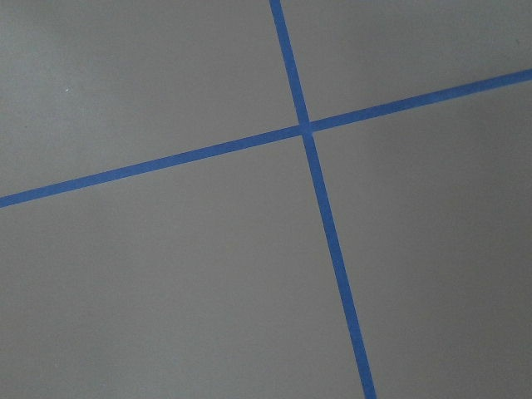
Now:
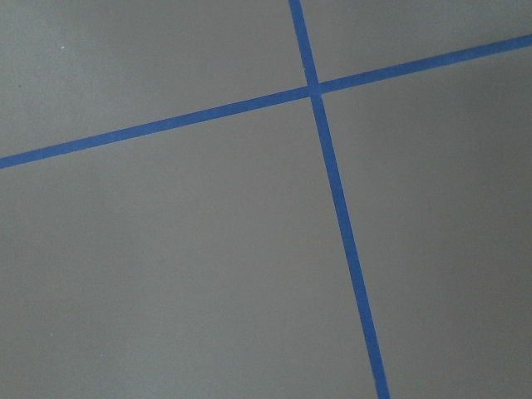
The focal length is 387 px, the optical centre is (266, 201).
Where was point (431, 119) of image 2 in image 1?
[417, 155]
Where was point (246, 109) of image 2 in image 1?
[240, 147]
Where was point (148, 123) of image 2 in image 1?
[147, 161]
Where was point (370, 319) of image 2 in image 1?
[362, 350]
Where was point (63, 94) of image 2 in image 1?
[67, 134]
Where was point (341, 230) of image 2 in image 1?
[333, 263]
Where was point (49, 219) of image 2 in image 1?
[53, 254]
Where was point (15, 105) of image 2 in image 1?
[22, 145]
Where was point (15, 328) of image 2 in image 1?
[21, 359]
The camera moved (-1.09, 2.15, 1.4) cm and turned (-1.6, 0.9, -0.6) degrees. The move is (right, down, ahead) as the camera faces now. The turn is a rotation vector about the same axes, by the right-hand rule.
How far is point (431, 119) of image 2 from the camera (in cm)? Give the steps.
Match in image 1: (417, 155)
Lens distortion: small
Corrected for the turn = (417, 155) rotated by (1.6, -0.9, 0.6) degrees = (411, 146)
Parallax in y = 146 - 119 = 27 px
Pixels from centre = 146 - 201 = -55 px
Depth = (focal length * move down - pixels from centre * move ahead) / parallax = (387 * 2.15 - (-55) * 1.4) / 27 = (832.05 - (-77)) / 27 = 909.05 / 27 = 33.7 cm
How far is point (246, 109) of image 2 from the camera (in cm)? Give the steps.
Match in image 1: (240, 147)
Lens distortion: small
Corrected for the turn = (240, 147) rotated by (1.6, -0.9, 0.6) degrees = (234, 136)
Parallax in y = 136 - 109 = 27 px
Pixels from centre = 136 - 201 = -65 px
Depth = (focal length * move down - pixels from centre * move ahead) / parallax = (387 * 2.15 - (-65) * 1.4) / 27 = (832.05 - (-91)) / 27 = 923.05 / 27 = 34.2 cm
